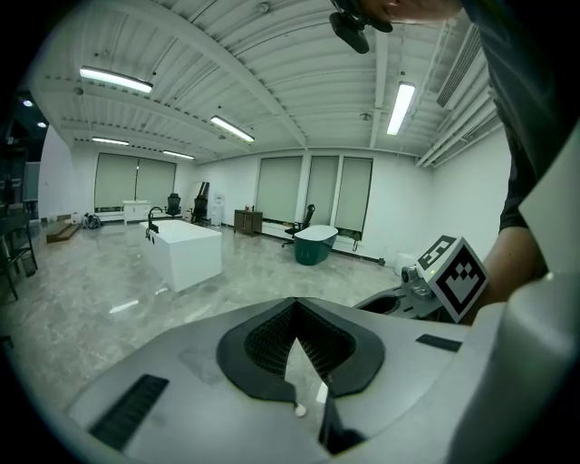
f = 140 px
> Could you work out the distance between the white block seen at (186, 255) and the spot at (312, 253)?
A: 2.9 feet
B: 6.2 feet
B
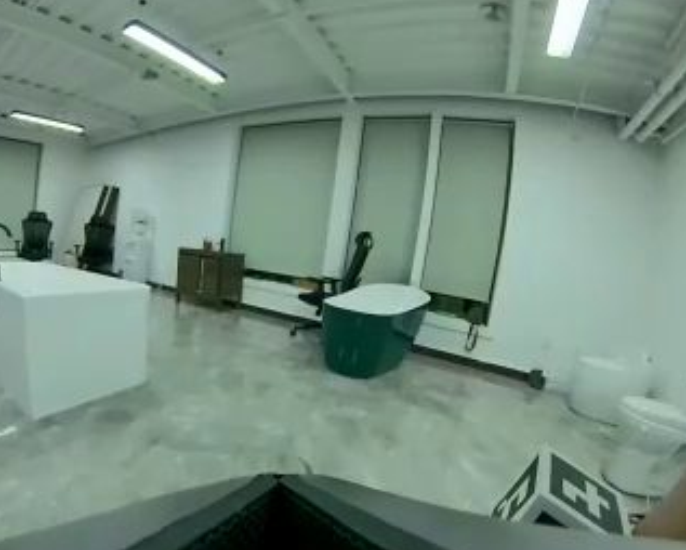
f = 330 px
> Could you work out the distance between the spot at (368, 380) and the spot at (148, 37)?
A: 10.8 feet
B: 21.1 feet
A
